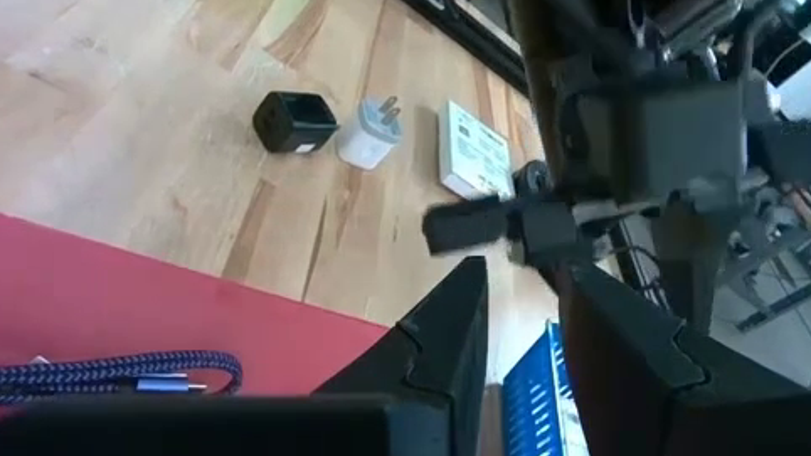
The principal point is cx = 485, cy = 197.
(1) so where's the white card relative to the camera? x, y, z please, in inches, axes x right, y down, z forward.
Solution: (-0.2, -1.3, 20.2)
